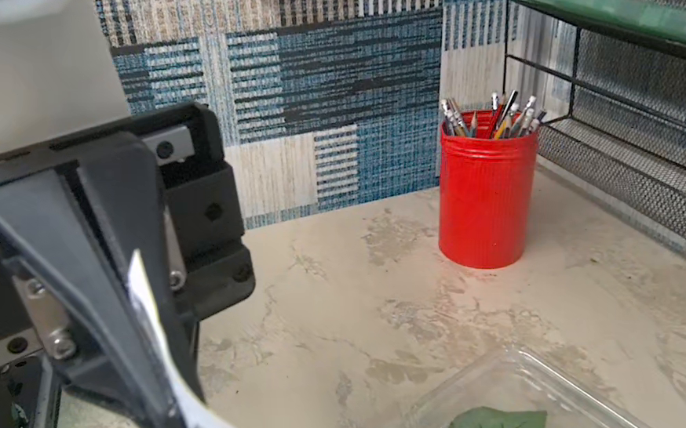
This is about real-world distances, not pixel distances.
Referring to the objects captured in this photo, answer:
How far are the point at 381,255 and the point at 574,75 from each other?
38.3 centimetres

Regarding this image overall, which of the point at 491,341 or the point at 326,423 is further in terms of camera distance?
the point at 491,341

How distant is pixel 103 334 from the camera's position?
12.6 cm

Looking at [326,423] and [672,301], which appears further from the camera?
[672,301]

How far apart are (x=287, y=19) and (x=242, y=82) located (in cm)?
9.9

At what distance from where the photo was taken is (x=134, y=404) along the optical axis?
12.1 cm

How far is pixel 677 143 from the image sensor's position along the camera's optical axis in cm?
66.8

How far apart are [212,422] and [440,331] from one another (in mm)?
477

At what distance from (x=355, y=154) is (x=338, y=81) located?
11.3 centimetres

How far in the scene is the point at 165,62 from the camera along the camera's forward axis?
2.245 ft

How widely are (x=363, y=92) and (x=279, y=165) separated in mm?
162

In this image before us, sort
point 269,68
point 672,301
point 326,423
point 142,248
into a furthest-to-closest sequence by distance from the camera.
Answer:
point 269,68 > point 672,301 > point 326,423 > point 142,248

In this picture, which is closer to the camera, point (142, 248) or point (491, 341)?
point (142, 248)

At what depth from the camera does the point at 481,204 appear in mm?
618

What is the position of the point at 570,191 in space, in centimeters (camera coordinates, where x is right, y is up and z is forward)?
(34.4, 3.0, 81.6)

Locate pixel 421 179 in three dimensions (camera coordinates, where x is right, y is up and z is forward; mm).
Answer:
(131, 52, 896)

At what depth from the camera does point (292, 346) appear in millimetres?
550

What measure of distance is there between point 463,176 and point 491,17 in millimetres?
329

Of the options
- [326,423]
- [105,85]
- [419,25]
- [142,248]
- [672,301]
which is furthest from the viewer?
[419,25]

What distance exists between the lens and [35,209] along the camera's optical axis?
0.477 ft

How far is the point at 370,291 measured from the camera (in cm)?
62.5

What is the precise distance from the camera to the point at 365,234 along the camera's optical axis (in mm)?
734

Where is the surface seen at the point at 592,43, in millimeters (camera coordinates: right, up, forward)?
(349, 221, 757)
